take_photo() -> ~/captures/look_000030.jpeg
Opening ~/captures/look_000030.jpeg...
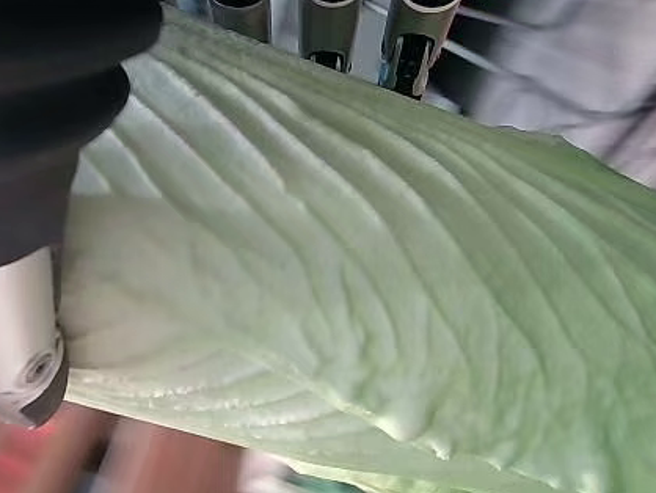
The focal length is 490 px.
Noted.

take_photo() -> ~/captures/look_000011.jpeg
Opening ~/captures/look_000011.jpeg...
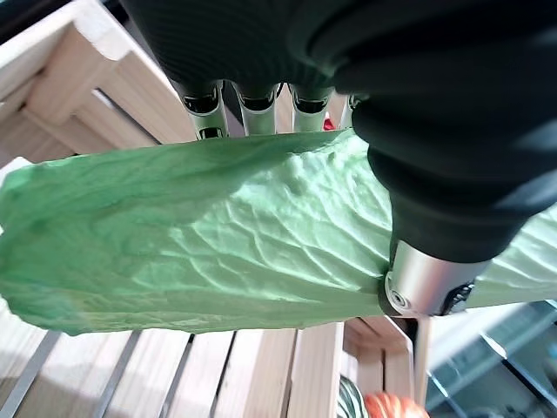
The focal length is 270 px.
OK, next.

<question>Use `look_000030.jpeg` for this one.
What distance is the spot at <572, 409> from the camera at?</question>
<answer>Approximately 0.102 metres.</answer>
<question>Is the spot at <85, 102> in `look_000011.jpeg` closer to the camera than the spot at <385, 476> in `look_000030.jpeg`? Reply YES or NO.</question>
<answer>NO.</answer>
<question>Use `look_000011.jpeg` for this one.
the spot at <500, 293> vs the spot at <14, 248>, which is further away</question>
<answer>The spot at <500, 293>.</answer>
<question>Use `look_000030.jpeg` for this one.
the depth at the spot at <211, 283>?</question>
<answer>Approximately 0.087 metres.</answer>
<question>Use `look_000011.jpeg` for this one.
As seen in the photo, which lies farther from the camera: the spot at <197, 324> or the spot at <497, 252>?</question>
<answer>The spot at <197, 324>.</answer>
